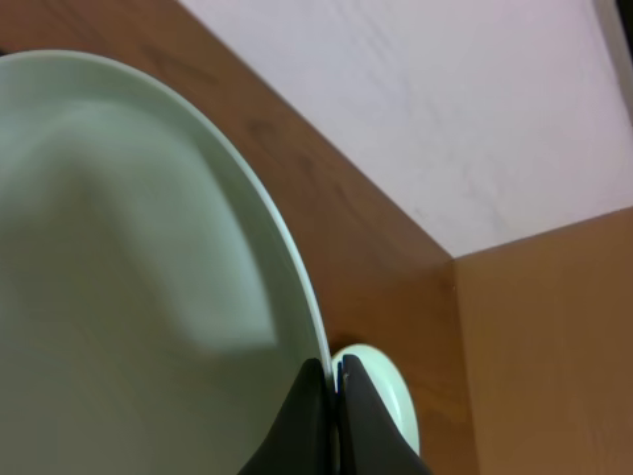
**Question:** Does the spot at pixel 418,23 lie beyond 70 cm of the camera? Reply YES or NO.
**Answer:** NO.

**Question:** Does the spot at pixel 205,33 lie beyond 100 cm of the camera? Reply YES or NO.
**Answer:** NO.

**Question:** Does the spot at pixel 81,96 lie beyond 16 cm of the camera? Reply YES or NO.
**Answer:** NO.

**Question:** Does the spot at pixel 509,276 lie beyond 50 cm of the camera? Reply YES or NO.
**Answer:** YES.

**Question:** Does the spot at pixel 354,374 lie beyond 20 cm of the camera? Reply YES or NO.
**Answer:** NO.

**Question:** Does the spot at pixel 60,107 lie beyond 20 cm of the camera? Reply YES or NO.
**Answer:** NO.

